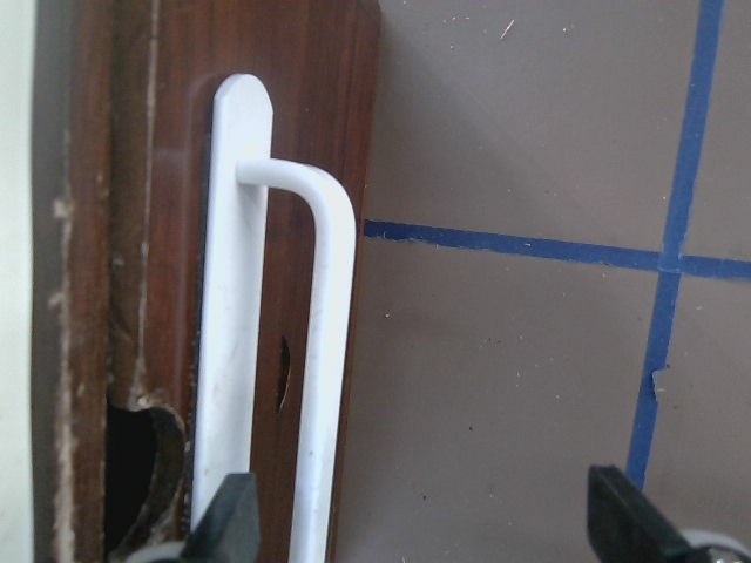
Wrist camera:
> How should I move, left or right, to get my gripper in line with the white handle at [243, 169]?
left
